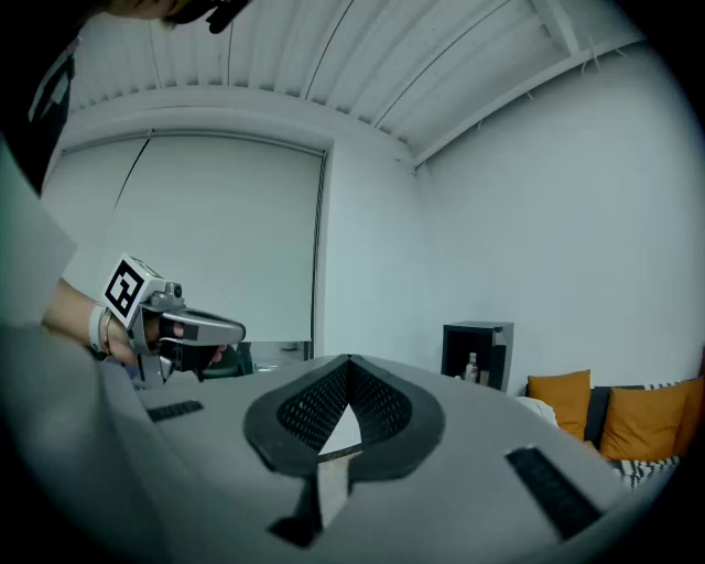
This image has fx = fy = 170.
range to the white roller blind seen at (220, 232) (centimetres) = 95.3
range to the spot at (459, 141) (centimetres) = 122.2
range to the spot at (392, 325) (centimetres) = 125.3
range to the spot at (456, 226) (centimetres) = 132.4
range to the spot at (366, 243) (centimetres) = 123.2
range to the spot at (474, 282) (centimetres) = 115.9
